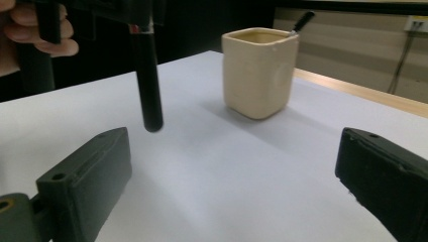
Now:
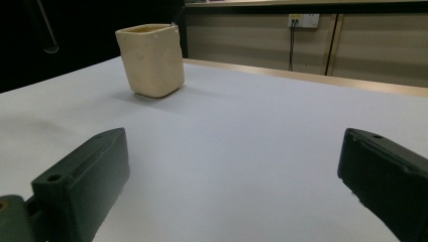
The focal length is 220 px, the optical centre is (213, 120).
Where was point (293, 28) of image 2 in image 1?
[412, 33]
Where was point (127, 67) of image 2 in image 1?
[227, 78]
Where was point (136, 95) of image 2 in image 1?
[230, 110]
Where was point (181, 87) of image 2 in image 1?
[282, 108]
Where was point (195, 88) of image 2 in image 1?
[300, 113]
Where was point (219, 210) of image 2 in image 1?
out of view
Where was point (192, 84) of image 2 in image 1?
[294, 105]
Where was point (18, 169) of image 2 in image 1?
hidden
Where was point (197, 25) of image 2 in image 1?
[285, 19]
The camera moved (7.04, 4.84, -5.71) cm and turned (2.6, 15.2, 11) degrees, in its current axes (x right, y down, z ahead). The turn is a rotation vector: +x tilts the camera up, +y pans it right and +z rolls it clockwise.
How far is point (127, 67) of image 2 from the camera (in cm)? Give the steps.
Match in image 1: (227, 78)
Lens distortion: small
Without the rotation = (227, 78) rotated by (-2.6, -15.2, -11) degrees = (161, 91)
Shift in x = 161 - 127 = 34 px
Pixels from centre = 161 - 213 = -52 px
Depth = (focal length * move right - pixels from centre * move ahead) / shift = (220 * 7.04 - (-52) * (-5.71)) / 34 = (1548.8 - 296.92) / 34 = 1251.88 / 34 = 36.8 cm
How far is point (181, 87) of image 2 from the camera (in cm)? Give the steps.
Match in image 1: (282, 108)
Lens distortion: small
Without the rotation = (282, 108) rotated by (-2.6, -15.2, -11) degrees = (219, 111)
Shift in x = 219 - 181 = 38 px
Pixels from centre = 219 - 213 = 6 px
Depth = (focal length * move right - pixels from centre * move ahead) / shift = (220 * 7.04 - 6 * (-5.71)) / 38 = (1548.8 - (-34.26)) / 38 = 1583.06 / 38 = 41.7 cm
